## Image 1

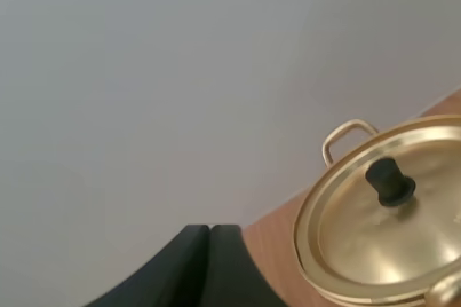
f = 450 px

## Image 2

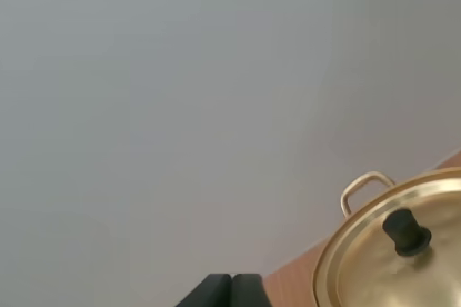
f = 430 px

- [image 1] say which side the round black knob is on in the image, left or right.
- right
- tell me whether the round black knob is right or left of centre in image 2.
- right
